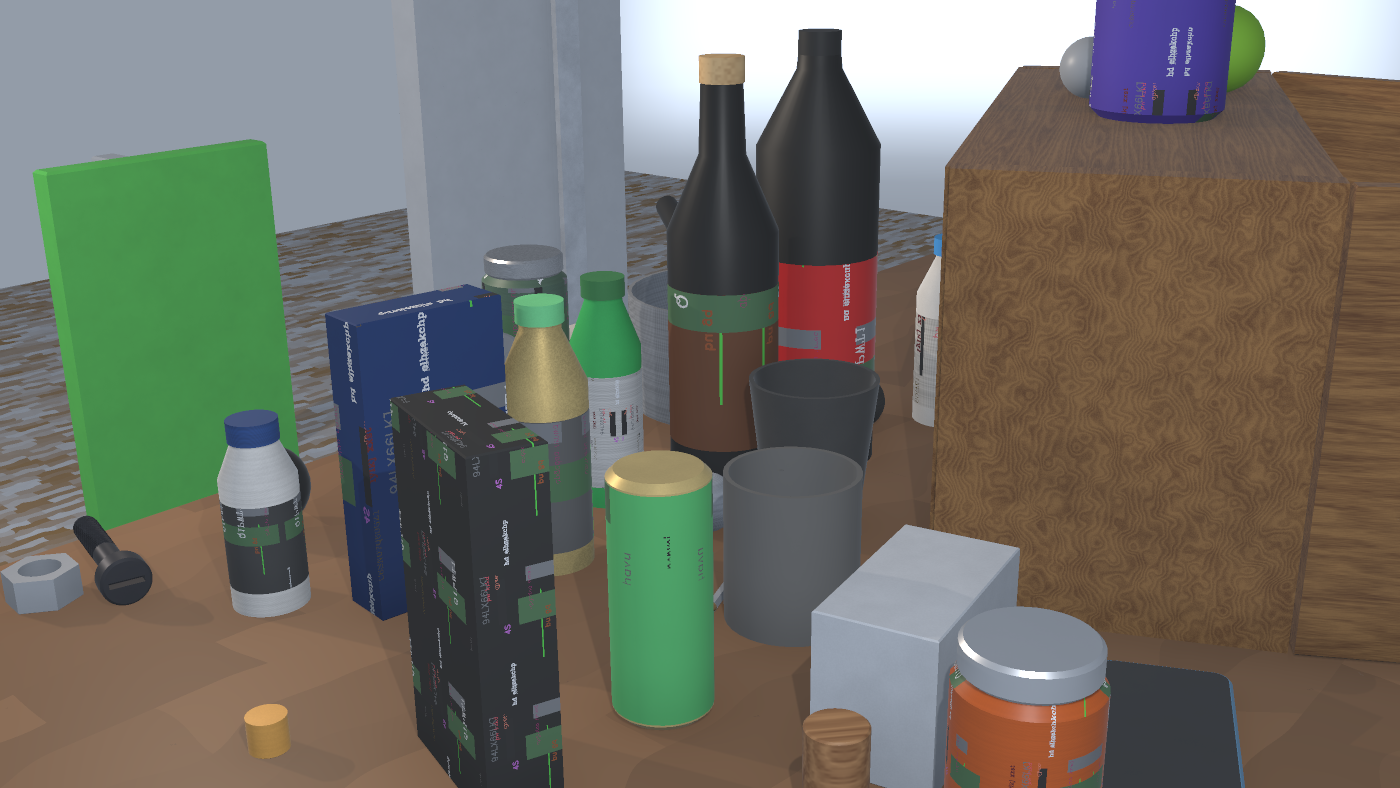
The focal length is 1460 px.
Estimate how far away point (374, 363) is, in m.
0.806
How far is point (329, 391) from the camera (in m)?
3.986
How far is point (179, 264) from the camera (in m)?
2.101
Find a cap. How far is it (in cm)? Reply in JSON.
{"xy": [267, 731], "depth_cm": 71.1}
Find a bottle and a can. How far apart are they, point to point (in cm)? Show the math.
Bottle: at (720, 279), depth ≈ 95.6 cm
Can: at (660, 588), depth ≈ 70.7 cm
Difference across the image ≈ 17.2 cm
Depth difference = 95.6 - 70.7 = 24.9 cm
Straight-line distance = √(difference across the image² + depth difference²) = √(17.2² + 24.9²) = 30.3 cm
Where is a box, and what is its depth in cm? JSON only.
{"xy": [479, 589], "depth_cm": 62.1}
